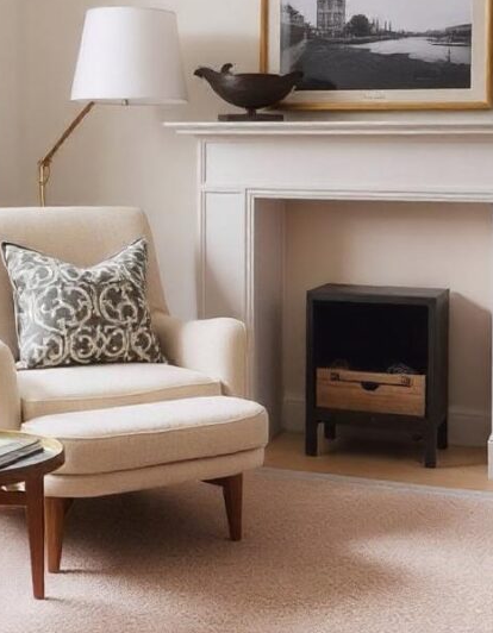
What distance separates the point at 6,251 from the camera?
12.2 feet

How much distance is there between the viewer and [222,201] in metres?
4.35

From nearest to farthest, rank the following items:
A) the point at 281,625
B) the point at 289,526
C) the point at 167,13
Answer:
the point at 281,625
the point at 289,526
the point at 167,13

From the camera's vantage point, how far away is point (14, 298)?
3.70 meters

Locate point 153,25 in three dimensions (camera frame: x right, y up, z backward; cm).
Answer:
(-34, 105, -410)

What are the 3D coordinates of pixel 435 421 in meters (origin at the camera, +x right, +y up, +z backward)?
(0.67, -0.37, -4.17)

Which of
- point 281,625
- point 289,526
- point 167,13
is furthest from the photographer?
point 167,13

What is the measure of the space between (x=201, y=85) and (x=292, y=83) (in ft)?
1.50

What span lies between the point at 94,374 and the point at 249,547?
680 mm

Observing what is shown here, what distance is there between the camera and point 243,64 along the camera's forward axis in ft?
14.6

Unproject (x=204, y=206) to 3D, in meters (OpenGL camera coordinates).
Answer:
(-0.16, 0.42, -4.38)

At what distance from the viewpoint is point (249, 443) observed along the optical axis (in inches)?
129

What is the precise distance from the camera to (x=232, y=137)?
4.29m

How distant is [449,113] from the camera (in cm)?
420

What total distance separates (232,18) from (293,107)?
444 mm

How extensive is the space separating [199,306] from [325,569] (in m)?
1.49

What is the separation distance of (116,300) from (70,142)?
1.30 m

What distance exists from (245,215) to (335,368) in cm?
65

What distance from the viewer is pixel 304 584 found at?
120 inches

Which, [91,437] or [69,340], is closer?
[91,437]

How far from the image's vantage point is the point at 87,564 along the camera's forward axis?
3178 millimetres

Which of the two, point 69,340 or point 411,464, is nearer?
point 69,340
